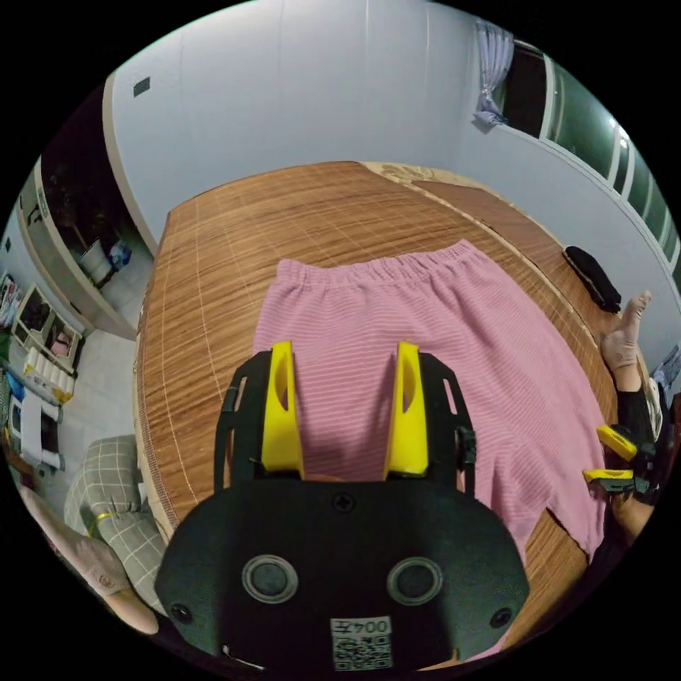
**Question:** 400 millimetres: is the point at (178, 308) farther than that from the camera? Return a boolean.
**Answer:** False

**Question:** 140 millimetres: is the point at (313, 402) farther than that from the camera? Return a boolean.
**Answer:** True

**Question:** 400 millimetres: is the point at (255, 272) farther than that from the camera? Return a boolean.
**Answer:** False

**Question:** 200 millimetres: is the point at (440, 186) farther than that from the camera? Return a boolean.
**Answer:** True

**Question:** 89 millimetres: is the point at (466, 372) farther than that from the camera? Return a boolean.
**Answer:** True

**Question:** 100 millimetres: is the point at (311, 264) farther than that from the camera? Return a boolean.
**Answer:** True

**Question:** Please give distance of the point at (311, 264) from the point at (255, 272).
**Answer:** It's about 86 millimetres.

